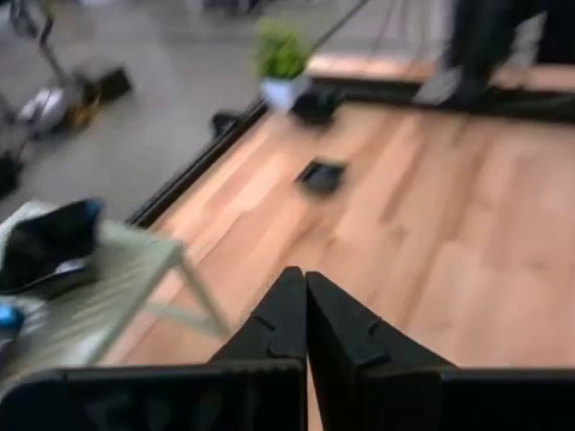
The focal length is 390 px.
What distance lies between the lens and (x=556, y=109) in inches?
22.95

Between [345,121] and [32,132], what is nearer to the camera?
[345,121]

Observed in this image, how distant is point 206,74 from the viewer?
3.25 metres

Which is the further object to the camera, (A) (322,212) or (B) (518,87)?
(B) (518,87)

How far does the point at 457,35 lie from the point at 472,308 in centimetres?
41.4

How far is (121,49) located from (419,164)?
14.536 feet

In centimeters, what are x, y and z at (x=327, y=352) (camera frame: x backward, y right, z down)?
(-7.7, 0.8, 2.7)

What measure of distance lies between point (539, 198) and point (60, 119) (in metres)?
3.44

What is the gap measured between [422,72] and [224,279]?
1.873 feet

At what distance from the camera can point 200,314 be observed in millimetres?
463

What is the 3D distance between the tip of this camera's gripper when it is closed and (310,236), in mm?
415

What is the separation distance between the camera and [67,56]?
3.84m

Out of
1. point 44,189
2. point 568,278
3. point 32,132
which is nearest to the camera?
point 568,278

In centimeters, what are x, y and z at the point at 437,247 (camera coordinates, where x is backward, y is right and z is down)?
(-47.4, 18.1, 3.9)

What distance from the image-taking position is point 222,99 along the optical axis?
2883 millimetres

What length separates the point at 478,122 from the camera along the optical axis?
2.081ft

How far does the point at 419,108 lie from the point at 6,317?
660 mm

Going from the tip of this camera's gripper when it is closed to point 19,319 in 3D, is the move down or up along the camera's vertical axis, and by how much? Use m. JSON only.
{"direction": "down", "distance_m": 0.061}

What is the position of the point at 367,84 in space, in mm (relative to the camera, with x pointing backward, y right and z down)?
(-769, 155, -257)

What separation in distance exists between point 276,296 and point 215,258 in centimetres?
45.4

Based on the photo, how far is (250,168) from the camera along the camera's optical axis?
2.167 feet

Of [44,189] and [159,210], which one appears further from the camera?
[44,189]

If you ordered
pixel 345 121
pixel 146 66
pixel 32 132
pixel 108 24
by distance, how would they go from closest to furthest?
pixel 345 121, pixel 32 132, pixel 146 66, pixel 108 24

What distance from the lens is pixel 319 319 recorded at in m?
0.08

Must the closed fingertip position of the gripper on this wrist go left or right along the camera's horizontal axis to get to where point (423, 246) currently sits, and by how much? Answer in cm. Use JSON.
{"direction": "right", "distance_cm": 16.0}

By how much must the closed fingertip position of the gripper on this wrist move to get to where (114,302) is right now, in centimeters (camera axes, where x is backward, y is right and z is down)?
(-19.3, -14.4, 4.9)

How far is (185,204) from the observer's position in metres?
0.62
